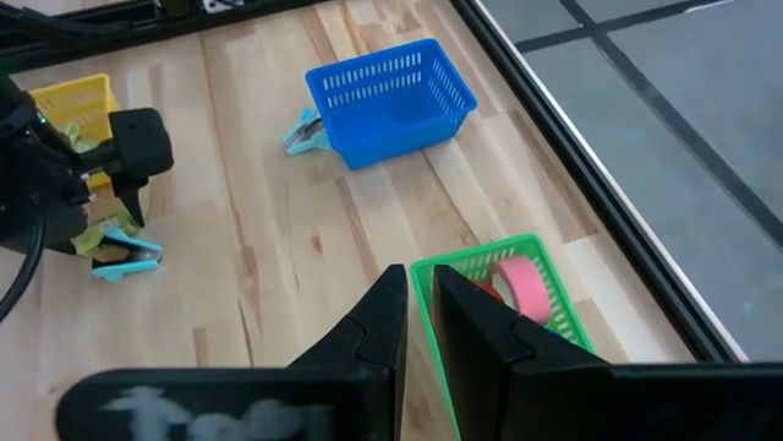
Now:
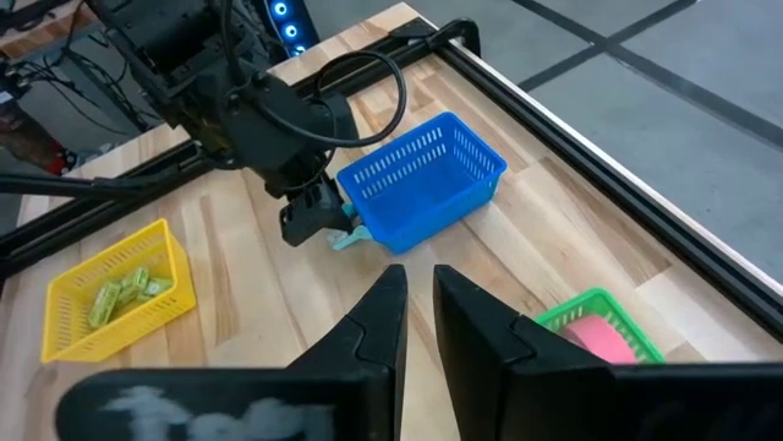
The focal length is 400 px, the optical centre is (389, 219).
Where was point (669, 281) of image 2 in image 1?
[592, 244]
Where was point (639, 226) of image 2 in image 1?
[580, 192]
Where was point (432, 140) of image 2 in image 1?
[410, 64]
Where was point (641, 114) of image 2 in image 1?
[605, 107]
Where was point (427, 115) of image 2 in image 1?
[411, 38]
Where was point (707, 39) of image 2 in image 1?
[682, 52]
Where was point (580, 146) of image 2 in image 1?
[549, 107]
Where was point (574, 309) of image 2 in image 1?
[506, 248]
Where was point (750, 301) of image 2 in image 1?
[651, 273]
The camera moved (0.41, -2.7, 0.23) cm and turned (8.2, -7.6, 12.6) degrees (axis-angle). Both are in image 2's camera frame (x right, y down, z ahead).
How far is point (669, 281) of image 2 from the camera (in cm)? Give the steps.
Same point in image 1: (592, 244)
Lens distortion: small
Corrected for the turn = (592, 244) rotated by (-8.2, 7.6, -12.6) degrees = (674, 251)
Parallax in y = 251 − 281 = -30 px
Pixels from centre = 251 − 219 = 32 px
Depth = (focal length × move down − pixels from centre × move ahead) ÷ parallax = (400 × (-2.7) − 32 × 0.23) ÷ (-30) = (-1080 − 7.36) ÷ (-30) = -1087.36 ÷ (-30) = 36.2 cm
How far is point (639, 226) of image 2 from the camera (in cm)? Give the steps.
Same point in image 1: (580, 192)
Lens distortion: small
Corrected for the turn = (580, 192) rotated by (-8.2, 7.6, -12.6) degrees = (643, 199)
Parallax in y = 199 − 226 = -27 px
Pixels from centre = 199 − 219 = -20 px
Depth = (focal length × move down − pixels from centre × move ahead) ÷ parallax = (400 × (-2.7) − (-20) × 0.23) ÷ (-27) = (-1080 − (-4.6)) ÷ (-27) = -1075.4 ÷ (-27) = 39.8 cm
